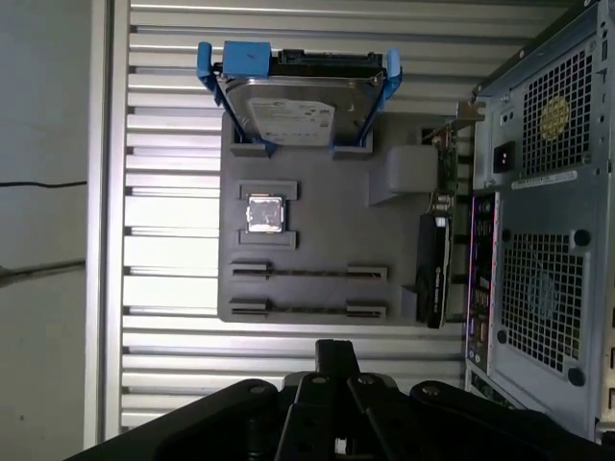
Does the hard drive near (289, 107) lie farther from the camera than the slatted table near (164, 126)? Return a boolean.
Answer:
false
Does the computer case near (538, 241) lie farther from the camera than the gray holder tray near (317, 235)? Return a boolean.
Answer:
false
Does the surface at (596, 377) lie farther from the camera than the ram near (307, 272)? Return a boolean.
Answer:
false
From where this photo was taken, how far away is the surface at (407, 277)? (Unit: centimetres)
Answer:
36.7 centimetres
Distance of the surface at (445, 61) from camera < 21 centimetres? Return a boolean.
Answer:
false
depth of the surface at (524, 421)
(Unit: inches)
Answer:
3.5 inches
